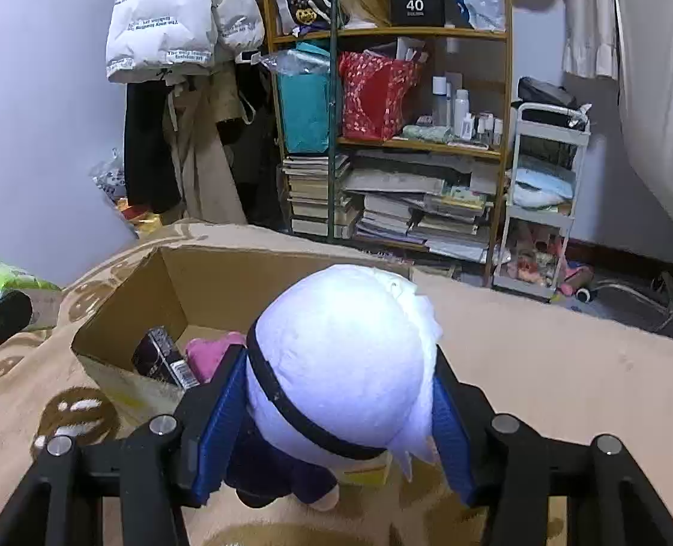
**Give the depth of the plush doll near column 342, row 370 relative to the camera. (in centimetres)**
It's about 9.6 centimetres away.

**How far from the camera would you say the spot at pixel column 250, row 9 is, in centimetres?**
82.6 centimetres or so.

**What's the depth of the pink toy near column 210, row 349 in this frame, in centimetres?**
Approximately 31.6 centimetres.

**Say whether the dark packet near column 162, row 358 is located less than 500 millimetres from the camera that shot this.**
Yes.

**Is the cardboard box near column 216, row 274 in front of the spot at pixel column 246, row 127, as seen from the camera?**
Yes.

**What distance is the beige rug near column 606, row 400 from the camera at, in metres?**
The beige rug near column 606, row 400 sits about 0.278 metres away.

